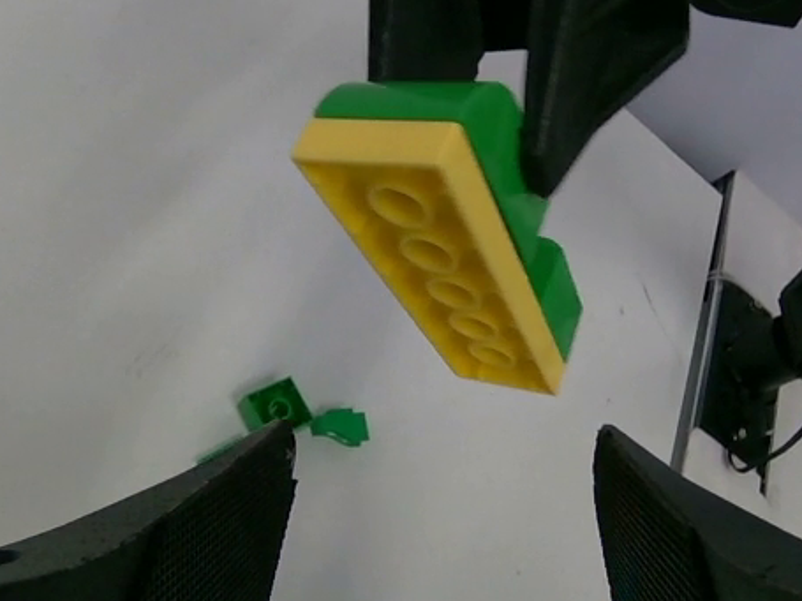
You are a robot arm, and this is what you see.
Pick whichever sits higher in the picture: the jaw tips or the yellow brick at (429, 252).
the yellow brick at (429, 252)
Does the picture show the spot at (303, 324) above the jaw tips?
yep
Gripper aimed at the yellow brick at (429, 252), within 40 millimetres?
yep
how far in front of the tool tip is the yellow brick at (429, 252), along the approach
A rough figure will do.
25 millimetres
